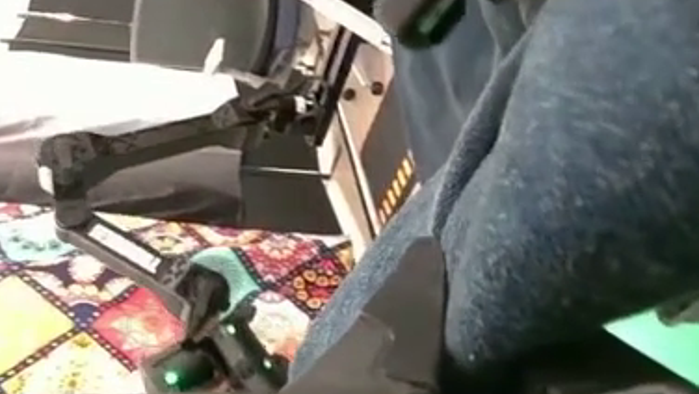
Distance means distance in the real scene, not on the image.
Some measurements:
Let me check the distance from the point at (x=162, y=39) to the point at (x=23, y=277). Reply in plain English. distance from the point at (x=162, y=39) to the point at (x=23, y=277) is roughly 157 centimetres
Is the point at (x=482, y=56) in front of the point at (x=75, y=275), as seen from the camera? Yes or no? yes
Estimate the distance that separates the point at (x=482, y=56) and the point at (x=450, y=19). Reply in plain English. The 3D distance between the point at (x=482, y=56) and the point at (x=450, y=19) comes to 15 centimetres.
